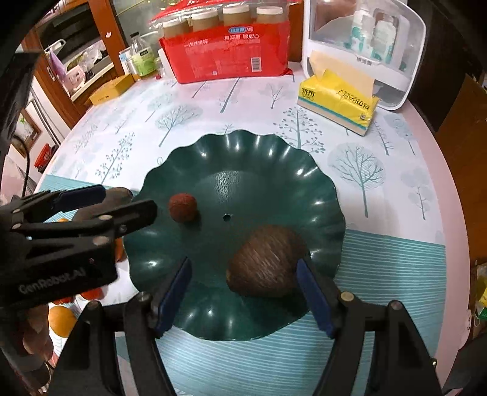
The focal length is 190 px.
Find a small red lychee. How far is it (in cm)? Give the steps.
Location: (182, 207)
Edges: (180, 193), (185, 222)
Apparent span = sqrt((185 - 180)^2 + (222 - 193)^2) = 29 px
Real span ≈ 3.1 cm
Distance from the camera = focal length * real span / apparent span = 190 * 3.1 / 29 = 20.3 cm
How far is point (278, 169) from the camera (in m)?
0.221
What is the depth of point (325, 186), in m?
0.190
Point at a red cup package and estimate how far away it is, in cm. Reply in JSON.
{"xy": [228, 51], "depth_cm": 29.7}
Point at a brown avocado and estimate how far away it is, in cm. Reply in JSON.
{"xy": [265, 265], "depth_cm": 12.7}
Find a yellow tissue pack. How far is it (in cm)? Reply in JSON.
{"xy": [338, 100], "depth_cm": 23.4}
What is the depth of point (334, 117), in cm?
26.5
